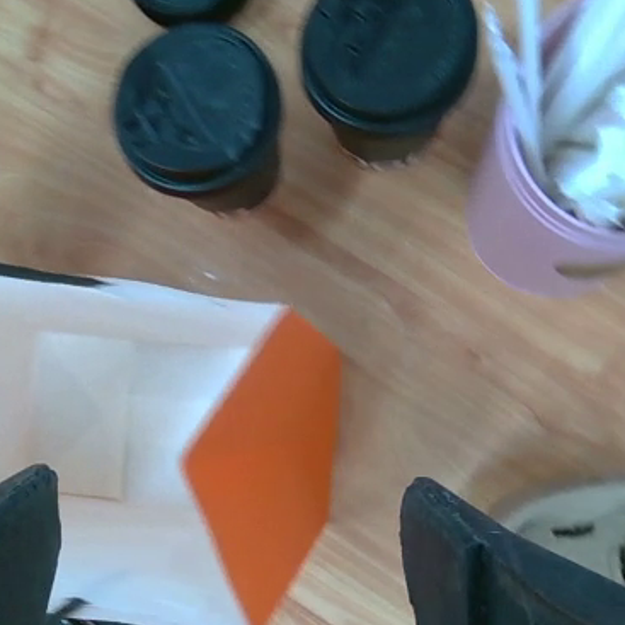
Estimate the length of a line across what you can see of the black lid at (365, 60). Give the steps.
Real size: about 8.2 cm
Opposite edges: (302, 60), (474, 60)
Size in pixels = 474 - 302 = 172 px
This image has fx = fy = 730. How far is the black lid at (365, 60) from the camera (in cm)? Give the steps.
Distance = focal length * real size / size in pixels = 730 * 8.2 / 172 = 34.8 cm
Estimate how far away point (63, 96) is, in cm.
50.7
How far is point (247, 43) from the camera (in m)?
0.365
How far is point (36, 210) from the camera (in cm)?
50.9
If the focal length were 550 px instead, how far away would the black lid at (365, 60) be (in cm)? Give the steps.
Distance = focal length * real size / size in pixels = 550 * 8.2 / 172 = 26.2 cm
